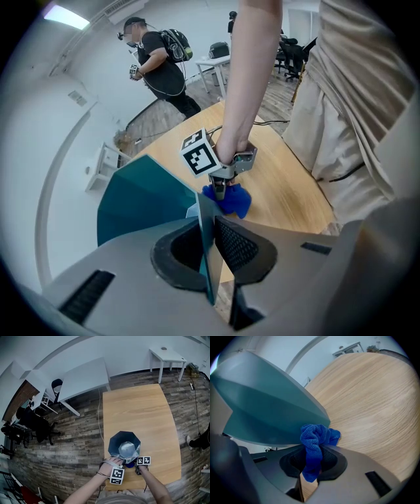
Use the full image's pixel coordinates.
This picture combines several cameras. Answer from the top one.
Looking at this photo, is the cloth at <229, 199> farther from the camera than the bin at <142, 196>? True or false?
True
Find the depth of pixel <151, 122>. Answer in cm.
Approximately 239.4 cm
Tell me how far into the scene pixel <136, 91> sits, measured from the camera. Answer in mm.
Approximately 2306 mm
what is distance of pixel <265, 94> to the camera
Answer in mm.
Approximately 1549 mm
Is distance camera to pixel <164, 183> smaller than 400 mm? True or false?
True
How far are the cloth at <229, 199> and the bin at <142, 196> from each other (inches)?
Approximately 9.1 in
